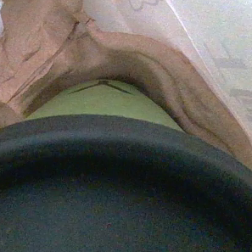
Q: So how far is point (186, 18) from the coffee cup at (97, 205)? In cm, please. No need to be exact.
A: About 12 centimeters, straight-line.
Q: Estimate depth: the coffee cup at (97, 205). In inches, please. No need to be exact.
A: I'd say 2 inches.
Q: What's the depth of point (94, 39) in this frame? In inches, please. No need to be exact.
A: Approximately 5 inches.
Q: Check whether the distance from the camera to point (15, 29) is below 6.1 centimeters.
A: No
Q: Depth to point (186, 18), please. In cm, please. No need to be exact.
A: 15 centimeters, roughly.
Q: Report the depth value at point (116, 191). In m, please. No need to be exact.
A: Roughly 0.05 meters.
